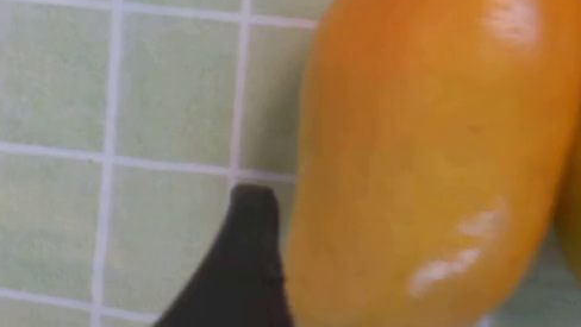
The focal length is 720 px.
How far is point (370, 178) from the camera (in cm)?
16.3
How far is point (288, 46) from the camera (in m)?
0.216
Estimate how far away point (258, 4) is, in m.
0.216
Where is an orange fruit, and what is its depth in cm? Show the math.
Pixel: (445, 129)
Endpoints: (300, 111), (567, 151)
Size in the image = √((567 - 300)² + (151 - 111)²) = 270 px
Physical size ≈ 6.1 cm
Depth = focal length × physical size / size in the image = 720 × 6.1 / 270 = 16.3 cm
